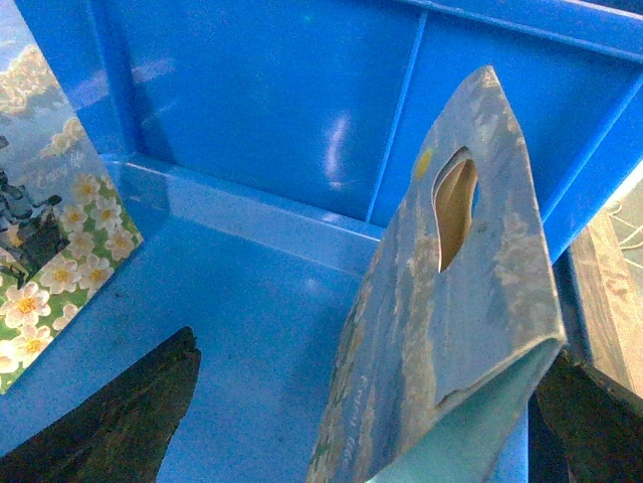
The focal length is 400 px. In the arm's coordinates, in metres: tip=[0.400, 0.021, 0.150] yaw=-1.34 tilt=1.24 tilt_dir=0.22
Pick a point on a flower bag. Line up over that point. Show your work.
Flower bag: pixel (452, 303)
Where the gripper would land: (352, 401)
Gap right in the picture: about 0.017 m
Gap up in the picture: about -0.001 m
Picture right, in the arm's axes = (cos(yaw), sin(yaw)) = (cos(-1.34), sin(-1.34)) = (0.229, -0.973)
Picture up, in the arm's axes = (-sin(yaw), cos(yaw)) = (0.973, 0.229)
Move = gap right * picture right + gap up * picture up = 0.017 * (0.229, -0.973) + (-0.001) * (0.973, 0.229) = (0.003, -0.017) m
New position = tip + move = (0.400, 0.021) + (0.003, -0.017) = (0.403, 0.004) m
Distance to move = sqrt(0.003^2 + (-0.017)^2) = 0.017 m
Lined up before moving (within 0.02 m)? 0.017 < 0.02, so yes
